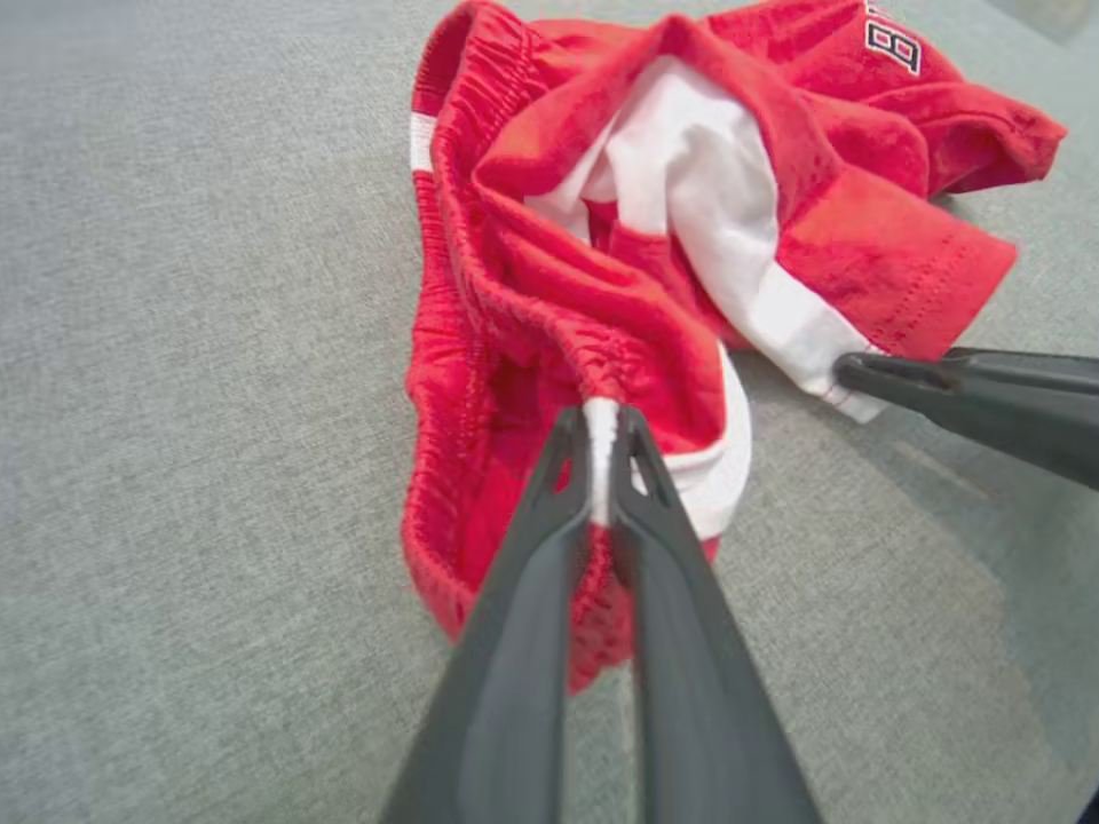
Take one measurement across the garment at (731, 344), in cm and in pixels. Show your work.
True span ~ 14.5 cm
Edges: (413, 339), (945, 348)
Apparent span = sqrt((945 - 413)**2 + (348 - 339)**2) = 532 px
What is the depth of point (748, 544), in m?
0.15
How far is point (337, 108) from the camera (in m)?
0.21
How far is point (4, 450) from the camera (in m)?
0.13
